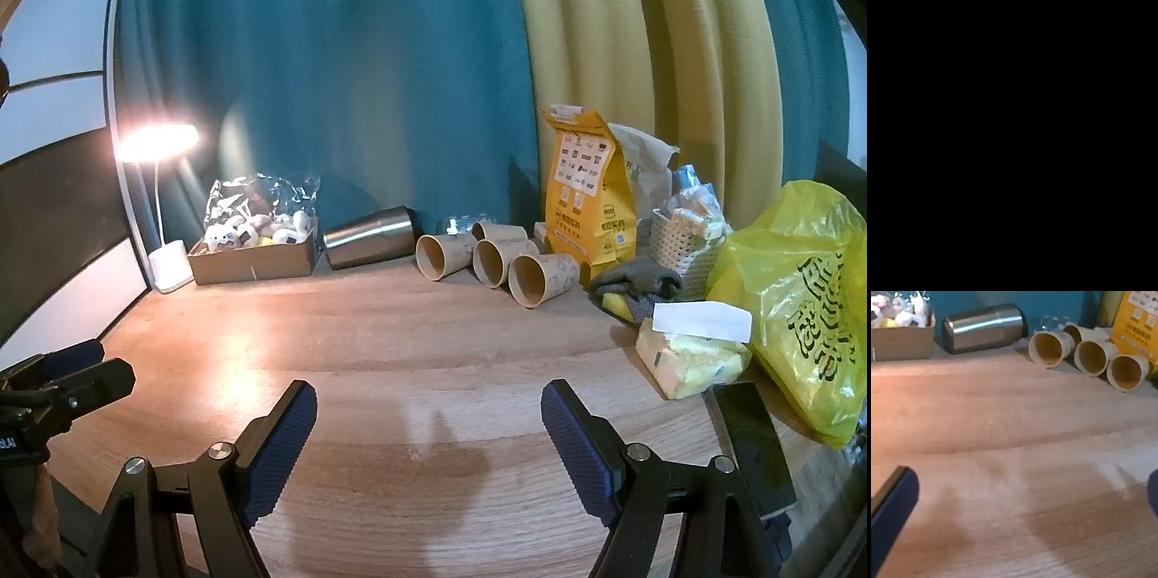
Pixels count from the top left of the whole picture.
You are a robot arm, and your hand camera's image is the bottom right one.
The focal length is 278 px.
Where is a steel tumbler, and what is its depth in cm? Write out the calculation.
Pixel: (984, 327)
Edges: (980, 308), (986, 349)
Apparent size = √((986 - 980)² + (349 - 308)²) = 41 px
Actual size ≈ 8.3 cm
Depth = focal length · actual size / apparent size = 278 · 8.3 / 41 = 56.3 cm
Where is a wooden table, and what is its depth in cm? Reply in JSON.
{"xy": [965, 426], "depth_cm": 35.3}
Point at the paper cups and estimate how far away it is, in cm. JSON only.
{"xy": [1089, 356], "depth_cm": 55.3}
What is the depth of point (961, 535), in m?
0.226
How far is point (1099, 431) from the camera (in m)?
0.400
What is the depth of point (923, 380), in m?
0.418
